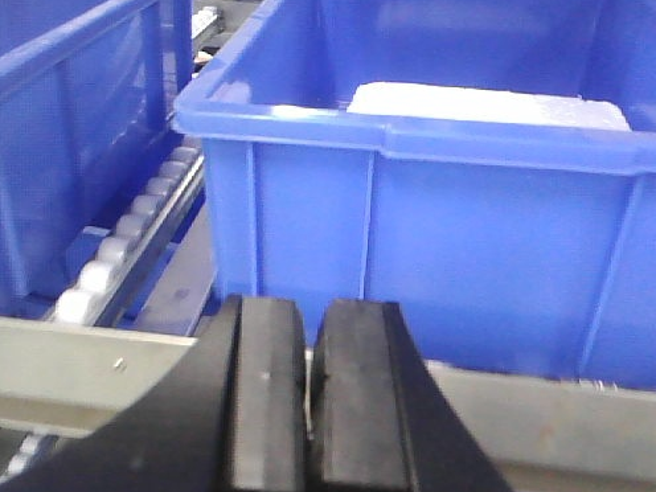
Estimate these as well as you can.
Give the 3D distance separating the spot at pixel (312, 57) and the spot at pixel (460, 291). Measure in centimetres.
41.9 cm
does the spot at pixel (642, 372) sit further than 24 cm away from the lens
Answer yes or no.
yes
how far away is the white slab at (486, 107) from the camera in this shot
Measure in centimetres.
61.0 cm
